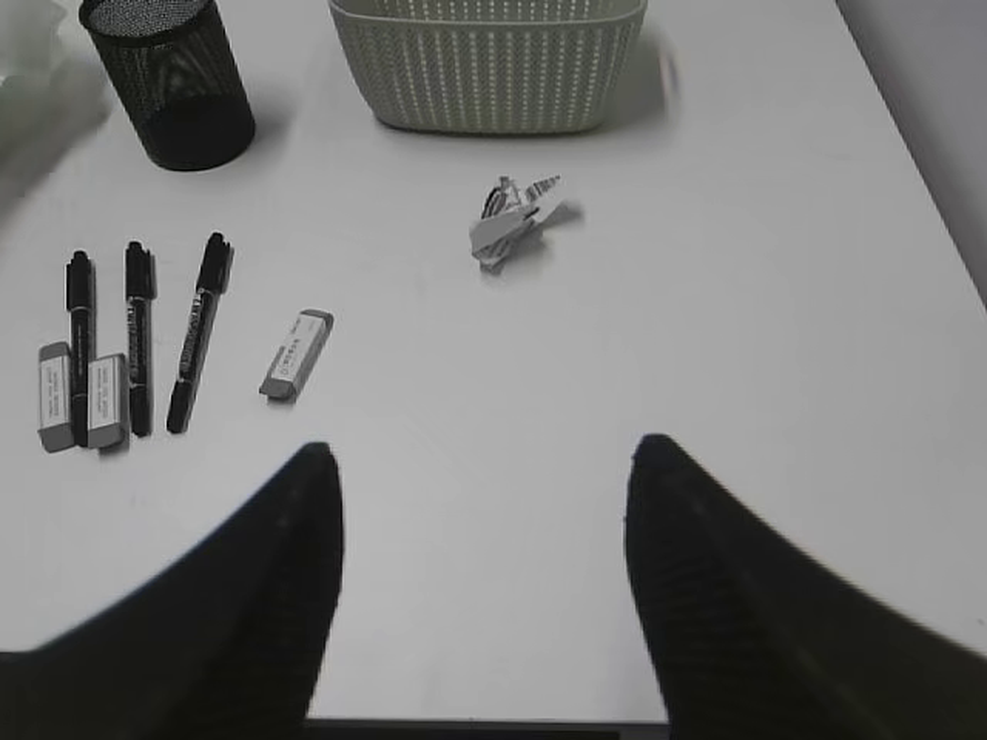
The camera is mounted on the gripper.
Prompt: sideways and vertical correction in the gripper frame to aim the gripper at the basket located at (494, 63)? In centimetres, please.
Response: Right: 1 centimetre and up: 4 centimetres

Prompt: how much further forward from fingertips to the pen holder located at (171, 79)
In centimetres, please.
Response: Around 39 centimetres

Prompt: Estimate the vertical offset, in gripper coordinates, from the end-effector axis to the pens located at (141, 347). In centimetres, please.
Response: Down: 10 centimetres

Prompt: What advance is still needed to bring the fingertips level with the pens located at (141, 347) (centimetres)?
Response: Around 28 centimetres

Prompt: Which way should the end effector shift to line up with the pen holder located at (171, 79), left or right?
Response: Left

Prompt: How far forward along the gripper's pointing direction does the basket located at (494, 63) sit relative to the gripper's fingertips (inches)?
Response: Around 16 inches

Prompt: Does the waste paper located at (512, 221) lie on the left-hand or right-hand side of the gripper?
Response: Right

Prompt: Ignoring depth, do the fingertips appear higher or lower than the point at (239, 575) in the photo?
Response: Higher

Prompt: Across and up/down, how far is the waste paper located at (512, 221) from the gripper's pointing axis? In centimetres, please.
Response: Right: 2 centimetres and down: 4 centimetres

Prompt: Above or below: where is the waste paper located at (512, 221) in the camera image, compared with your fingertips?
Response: Above

